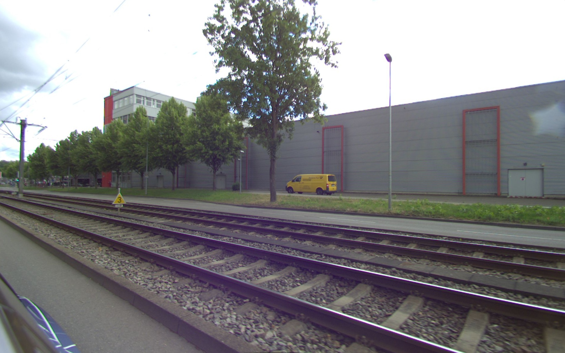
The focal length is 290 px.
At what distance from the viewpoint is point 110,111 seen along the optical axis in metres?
73.1

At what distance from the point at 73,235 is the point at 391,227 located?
10114 mm

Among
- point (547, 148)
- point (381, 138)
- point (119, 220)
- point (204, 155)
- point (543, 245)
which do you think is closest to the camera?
point (543, 245)

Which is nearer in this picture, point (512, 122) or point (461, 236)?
point (461, 236)

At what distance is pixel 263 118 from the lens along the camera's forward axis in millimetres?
23142

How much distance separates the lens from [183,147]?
41093mm

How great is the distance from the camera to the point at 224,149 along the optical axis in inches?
1363

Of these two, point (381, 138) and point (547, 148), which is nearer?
point (547, 148)

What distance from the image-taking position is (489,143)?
2557cm

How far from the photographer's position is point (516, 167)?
80.2 ft

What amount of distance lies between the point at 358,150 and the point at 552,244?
84.6 feet

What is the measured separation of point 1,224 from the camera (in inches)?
425

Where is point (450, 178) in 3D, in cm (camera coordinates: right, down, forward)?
(1609, 26, 2733)

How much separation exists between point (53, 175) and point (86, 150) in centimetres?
2107

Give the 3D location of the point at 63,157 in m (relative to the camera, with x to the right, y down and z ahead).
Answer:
(-47.06, -3.89, 64.33)

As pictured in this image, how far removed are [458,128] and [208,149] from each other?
2672cm

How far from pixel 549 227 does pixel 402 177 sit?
753 inches

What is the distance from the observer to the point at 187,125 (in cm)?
3741

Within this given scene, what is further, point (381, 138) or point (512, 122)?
point (381, 138)

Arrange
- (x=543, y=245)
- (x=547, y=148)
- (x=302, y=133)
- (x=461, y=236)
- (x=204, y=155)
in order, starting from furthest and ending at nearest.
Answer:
1. (x=302, y=133)
2. (x=204, y=155)
3. (x=547, y=148)
4. (x=461, y=236)
5. (x=543, y=245)

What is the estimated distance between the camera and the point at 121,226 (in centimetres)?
983

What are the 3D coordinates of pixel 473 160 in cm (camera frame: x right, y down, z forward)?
(1748, -128, 2627)

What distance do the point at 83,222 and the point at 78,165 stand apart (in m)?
56.0
